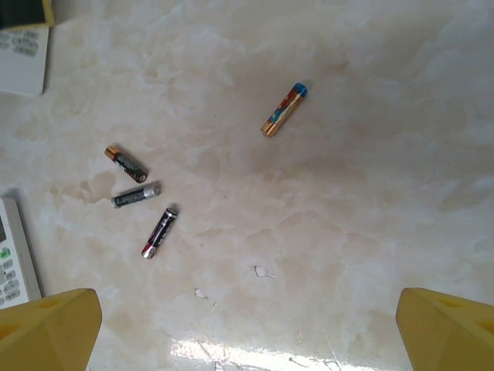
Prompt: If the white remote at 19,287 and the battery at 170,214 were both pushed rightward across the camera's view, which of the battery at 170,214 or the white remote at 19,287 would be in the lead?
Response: the battery

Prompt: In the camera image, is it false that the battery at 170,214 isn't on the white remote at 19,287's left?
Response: no

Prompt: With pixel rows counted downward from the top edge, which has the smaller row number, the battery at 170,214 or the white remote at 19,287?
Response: the battery

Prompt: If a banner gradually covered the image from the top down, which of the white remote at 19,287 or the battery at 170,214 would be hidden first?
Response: the battery

